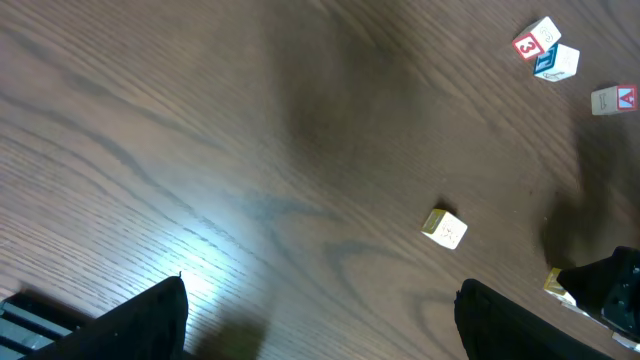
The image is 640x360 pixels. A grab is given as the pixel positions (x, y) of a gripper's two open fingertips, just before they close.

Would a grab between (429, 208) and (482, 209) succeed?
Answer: No

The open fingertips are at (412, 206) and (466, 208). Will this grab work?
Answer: No

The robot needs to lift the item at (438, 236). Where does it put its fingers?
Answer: [[433, 202], [444, 250]]

